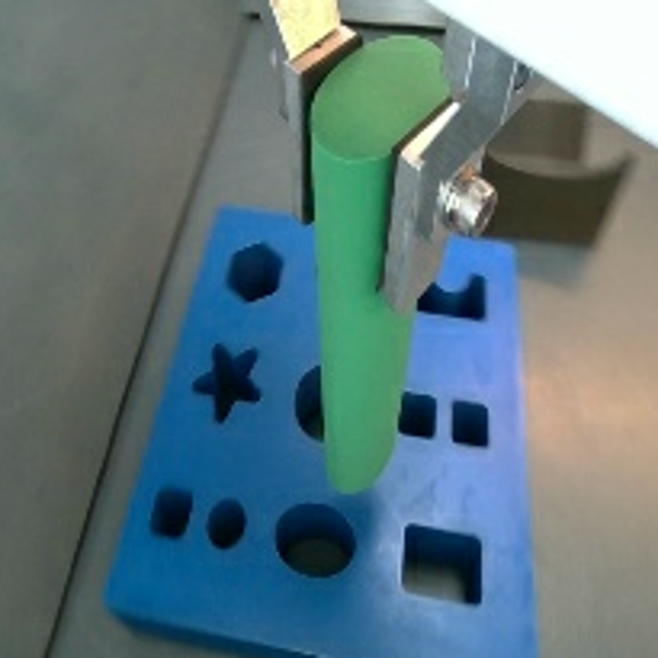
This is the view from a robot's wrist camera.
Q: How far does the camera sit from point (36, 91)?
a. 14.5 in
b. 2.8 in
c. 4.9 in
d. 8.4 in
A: a. 14.5 in
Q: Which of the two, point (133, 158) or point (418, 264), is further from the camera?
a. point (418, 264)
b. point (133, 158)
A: b. point (133, 158)
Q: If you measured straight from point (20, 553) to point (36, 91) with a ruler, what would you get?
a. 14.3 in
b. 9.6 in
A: b. 9.6 in
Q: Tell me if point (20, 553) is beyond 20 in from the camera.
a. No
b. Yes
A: a. No
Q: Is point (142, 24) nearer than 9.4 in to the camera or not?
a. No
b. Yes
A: a. No
